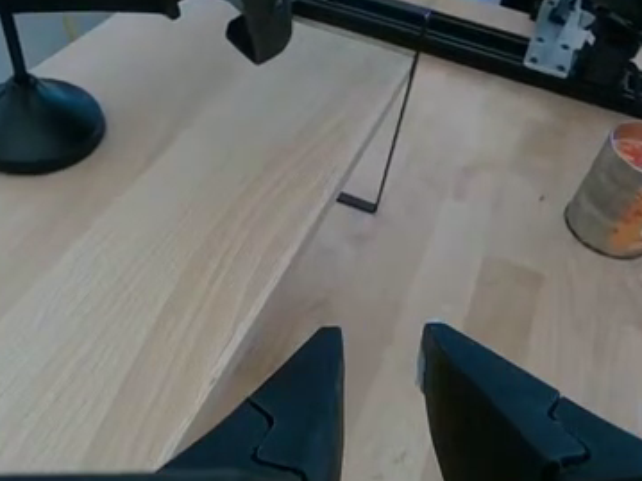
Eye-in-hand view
Under 70 cm from the camera, the black candle stick holder at pixel <31, 120>? Answer yes or no.
=> Yes.
Is the surface at <208, 202> more than 10 cm from where the picture was taken? Answer yes or no.
=> Yes.
Camera distance of the surface at <578, 417>?
=> 6.8 cm.
What's the camera's distance to the surface at <301, 428>?
=> 6.7 cm.
Not the pixel distance, the real one: how far is the surface at <578, 417> from the black candle stick holder at pixel <31, 120>?
=> 28.3 cm.
distance from the surface at <208, 202> to the surface at <594, 365>?
=> 30.6 cm.
Estimate depth: the surface at <242, 379>.
=> 38.1 cm.
In terms of depth, which comes first from the camera: the surface at <442, 387> or the surface at <151, 331>?
=> The surface at <442, 387>.
